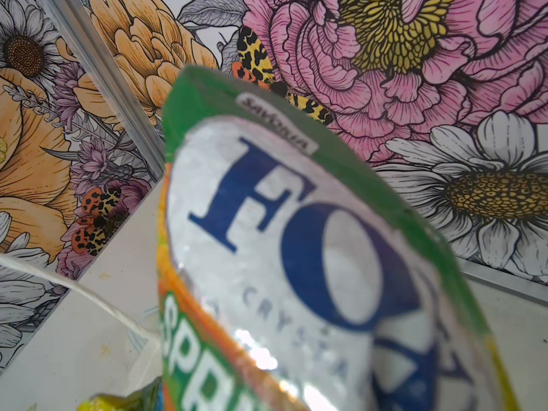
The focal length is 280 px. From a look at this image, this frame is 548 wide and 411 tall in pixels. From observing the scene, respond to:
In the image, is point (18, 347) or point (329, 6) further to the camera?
point (18, 347)

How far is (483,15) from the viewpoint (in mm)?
240

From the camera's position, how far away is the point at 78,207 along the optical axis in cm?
54.3

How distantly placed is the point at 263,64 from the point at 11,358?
26.77 inches

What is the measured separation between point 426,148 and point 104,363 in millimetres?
547

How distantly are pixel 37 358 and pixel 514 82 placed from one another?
2.384 feet

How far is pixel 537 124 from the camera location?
276 millimetres

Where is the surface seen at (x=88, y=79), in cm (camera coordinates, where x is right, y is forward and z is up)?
(-34.8, 50.2, 21.8)

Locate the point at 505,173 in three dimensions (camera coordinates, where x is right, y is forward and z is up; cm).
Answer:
(24.8, 32.3, 3.1)

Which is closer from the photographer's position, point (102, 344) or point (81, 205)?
point (102, 344)

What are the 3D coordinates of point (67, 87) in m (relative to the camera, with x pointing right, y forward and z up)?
(-0.367, 0.474, 0.195)

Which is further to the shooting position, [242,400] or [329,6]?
[329,6]

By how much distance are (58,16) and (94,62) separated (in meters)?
0.074

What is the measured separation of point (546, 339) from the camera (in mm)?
365

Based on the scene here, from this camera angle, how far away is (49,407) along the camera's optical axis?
39.5 centimetres

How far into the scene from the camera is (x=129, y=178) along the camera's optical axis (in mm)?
634

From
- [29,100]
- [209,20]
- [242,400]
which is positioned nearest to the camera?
[242,400]

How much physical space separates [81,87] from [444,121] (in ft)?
1.889

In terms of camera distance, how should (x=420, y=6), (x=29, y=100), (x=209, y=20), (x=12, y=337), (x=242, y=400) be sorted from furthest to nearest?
1. (x=12, y=337)
2. (x=29, y=100)
3. (x=209, y=20)
4. (x=420, y=6)
5. (x=242, y=400)

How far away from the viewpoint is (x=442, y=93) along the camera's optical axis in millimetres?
293

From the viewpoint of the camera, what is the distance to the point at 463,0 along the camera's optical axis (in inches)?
9.39

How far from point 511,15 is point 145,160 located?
2.150ft

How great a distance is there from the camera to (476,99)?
28.4 centimetres
